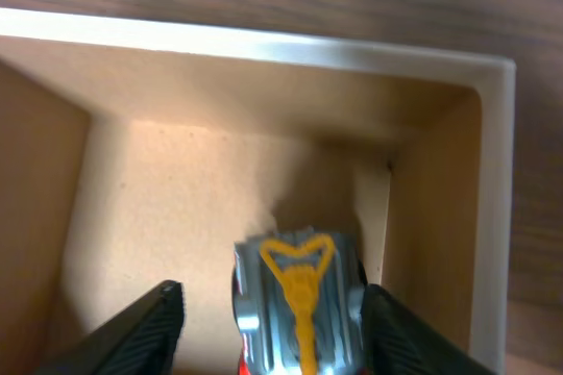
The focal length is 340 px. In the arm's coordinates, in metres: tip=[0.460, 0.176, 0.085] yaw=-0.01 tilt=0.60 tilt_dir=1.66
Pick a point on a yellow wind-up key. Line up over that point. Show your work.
Yellow wind-up key: at (299, 277)
Going straight down, the gripper lands at: (273, 296)
Gap right in the image ≈ 0.009 m
Gap up in the image ≈ 0.007 m
Image right, in the arm's axes = (cos(yaw), sin(yaw)) = (cos(-0.01), sin(-0.01)) = (1.000, -0.010)
Image up, in the arm's axes = (-sin(yaw), cos(yaw)) = (0.010, 1.000)
Move = gap right × image right + gap up × image up = 0.009 × (1.000, -0.010) + 0.007 × (0.010, 1.000) = (0.009, 0.007) m
Goal = tip + move = (0.460, 0.176) + (0.009, 0.007) = (0.469, 0.183) m
Distance to move = √(0.009² + 0.007²) = 0.011 m
Lined up before the move (within 0.02 m)? 0.011 < 0.02, so yes
